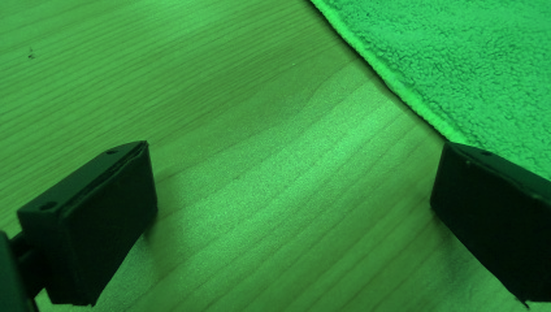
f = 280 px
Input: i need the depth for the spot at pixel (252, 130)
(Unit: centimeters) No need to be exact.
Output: From the viewpoint of this photo, the spot at pixel (252, 130) is 11 centimetres away.
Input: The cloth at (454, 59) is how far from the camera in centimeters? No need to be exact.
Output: The depth at the cloth at (454, 59) is 12 centimetres.
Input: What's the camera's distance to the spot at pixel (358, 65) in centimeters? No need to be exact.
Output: Seen from the camera, the spot at pixel (358, 65) lies at a depth of 12 centimetres.
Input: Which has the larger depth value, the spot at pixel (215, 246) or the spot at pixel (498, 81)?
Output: For the spot at pixel (215, 246) versus the spot at pixel (498, 81), the deeper object is the spot at pixel (498, 81).
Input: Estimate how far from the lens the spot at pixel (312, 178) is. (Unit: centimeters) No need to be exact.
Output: The spot at pixel (312, 178) appears at a camera distance of 10 centimetres.
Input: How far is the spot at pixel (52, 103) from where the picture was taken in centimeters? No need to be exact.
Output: Measured from the camera, the spot at pixel (52, 103) is 11 centimetres away.
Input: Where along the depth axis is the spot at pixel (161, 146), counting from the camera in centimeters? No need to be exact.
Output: The camera is separated from the spot at pixel (161, 146) by 10 centimetres.
